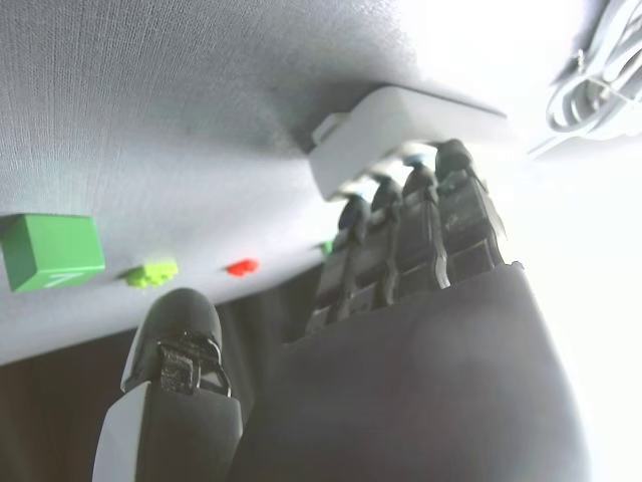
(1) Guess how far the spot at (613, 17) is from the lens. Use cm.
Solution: 16 cm.
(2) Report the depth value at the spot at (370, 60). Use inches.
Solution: 6 in.
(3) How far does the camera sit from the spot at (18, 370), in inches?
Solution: 21 in.
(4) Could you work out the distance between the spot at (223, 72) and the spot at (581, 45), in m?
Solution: 0.22 m.
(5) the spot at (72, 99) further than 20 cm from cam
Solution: No.
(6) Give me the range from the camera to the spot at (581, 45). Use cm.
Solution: 21 cm.
